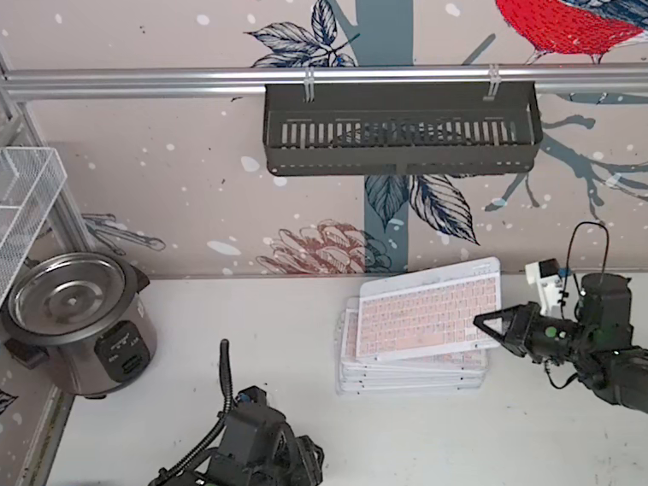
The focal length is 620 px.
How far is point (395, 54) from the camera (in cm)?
95.8
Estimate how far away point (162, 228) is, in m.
1.191
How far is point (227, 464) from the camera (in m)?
0.678
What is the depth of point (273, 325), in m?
1.140
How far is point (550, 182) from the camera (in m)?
1.128
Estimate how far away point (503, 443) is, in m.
1.001
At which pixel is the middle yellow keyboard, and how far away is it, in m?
(415, 382), 1.058 m
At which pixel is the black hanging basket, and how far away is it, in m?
(309, 129), 0.957 m
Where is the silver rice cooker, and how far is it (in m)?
(81, 316), 1.017 m
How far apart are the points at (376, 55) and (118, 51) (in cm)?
38.8
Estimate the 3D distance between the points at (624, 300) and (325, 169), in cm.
45.9
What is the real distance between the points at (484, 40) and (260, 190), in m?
0.458
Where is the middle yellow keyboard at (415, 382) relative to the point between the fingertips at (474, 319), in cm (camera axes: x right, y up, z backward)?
-8.0, -10.5, -11.3
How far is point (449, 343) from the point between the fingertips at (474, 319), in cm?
5.5
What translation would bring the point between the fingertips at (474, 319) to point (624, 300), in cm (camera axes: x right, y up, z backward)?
15.4, 2.2, 17.3
